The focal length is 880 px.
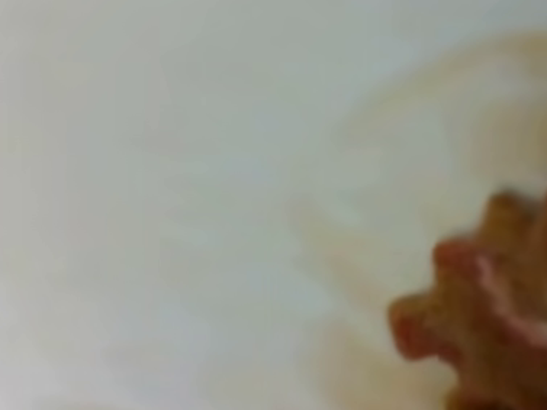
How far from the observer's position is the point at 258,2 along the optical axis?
0.422 feet

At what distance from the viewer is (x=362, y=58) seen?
5.05 inches

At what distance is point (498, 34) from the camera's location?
125mm

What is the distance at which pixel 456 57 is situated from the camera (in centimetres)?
12.7

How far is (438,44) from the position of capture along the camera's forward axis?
4.98 inches

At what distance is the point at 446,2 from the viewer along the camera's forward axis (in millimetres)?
125

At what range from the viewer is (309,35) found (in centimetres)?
12.9

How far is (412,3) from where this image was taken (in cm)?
12.5
